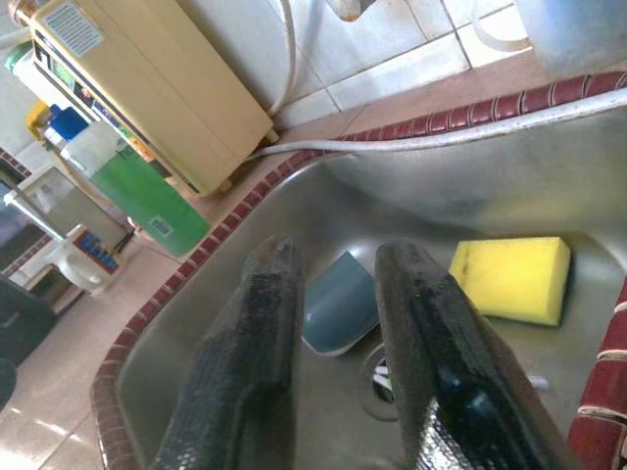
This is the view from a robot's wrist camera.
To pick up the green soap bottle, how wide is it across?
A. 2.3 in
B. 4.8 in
A. 2.3 in

